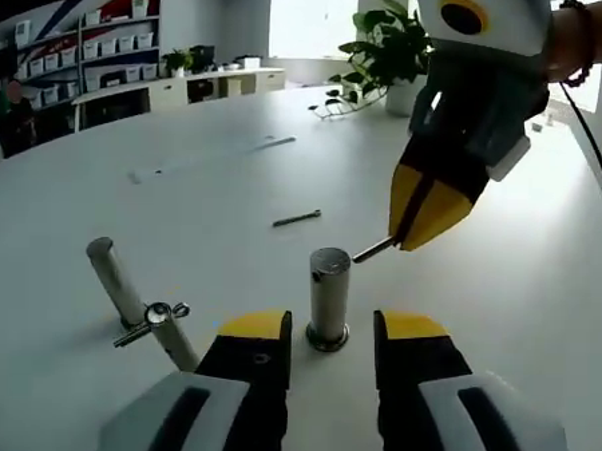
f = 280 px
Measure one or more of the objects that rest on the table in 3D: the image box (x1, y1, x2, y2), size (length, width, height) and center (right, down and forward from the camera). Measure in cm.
1. metal cylinder: [306, 248, 352, 352], [2.3, 1.7, 6.5], [1.5, 4.6, 15.1] cm

